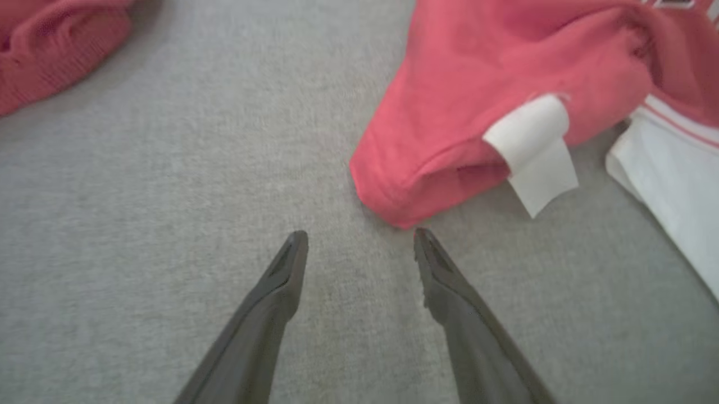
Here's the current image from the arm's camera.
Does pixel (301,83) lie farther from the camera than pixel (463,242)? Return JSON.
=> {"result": true}
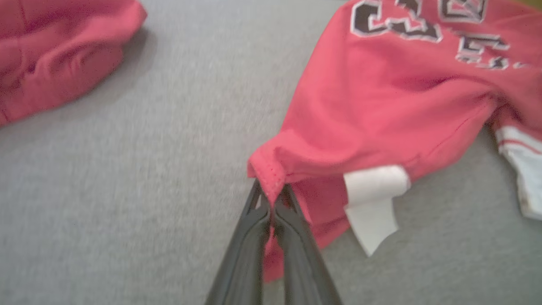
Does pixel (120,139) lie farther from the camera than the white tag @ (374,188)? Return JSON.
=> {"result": true}
